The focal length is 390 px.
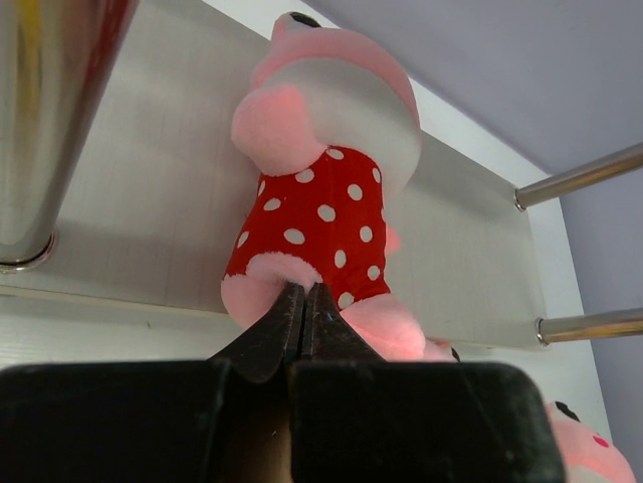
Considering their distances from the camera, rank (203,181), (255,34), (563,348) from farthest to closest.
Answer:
(563,348) → (255,34) → (203,181)

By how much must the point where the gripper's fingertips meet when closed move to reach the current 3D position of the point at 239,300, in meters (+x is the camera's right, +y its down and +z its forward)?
(-0.027, 0.004, 0.003)

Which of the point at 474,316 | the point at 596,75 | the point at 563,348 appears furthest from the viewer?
the point at 563,348

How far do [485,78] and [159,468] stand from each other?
2.017 ft

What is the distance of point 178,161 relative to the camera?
210 millimetres

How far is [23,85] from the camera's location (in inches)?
2.68

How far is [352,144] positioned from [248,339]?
0.396 feet

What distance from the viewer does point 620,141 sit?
670 millimetres

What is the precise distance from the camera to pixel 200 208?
21.0cm

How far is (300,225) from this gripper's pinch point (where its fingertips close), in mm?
25

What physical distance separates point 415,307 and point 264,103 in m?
0.198

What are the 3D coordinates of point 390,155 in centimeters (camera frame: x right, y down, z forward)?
(3.3, -4.6, 19.7)

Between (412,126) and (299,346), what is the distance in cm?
14.9

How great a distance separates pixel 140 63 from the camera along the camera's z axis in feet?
0.694

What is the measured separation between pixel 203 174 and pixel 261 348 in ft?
0.512

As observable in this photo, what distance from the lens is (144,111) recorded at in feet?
0.675

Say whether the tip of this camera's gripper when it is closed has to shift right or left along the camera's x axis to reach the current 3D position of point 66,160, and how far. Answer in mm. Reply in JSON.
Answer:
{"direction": "left", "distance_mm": 57}

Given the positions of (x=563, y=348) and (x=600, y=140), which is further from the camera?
(x=600, y=140)

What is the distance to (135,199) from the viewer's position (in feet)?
0.625

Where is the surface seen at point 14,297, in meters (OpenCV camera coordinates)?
(-0.161, 0.026, 0.202)

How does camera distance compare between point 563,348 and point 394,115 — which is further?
point 563,348

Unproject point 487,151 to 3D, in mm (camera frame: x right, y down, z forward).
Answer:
(256, -150, 612)

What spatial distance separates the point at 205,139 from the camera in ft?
0.736

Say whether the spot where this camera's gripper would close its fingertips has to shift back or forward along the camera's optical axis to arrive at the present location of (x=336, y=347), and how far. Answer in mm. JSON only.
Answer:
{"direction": "back", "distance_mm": 65}

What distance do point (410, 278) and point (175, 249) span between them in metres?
0.181

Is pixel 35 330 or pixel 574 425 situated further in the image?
pixel 574 425

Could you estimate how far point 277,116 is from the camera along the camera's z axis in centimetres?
16.2
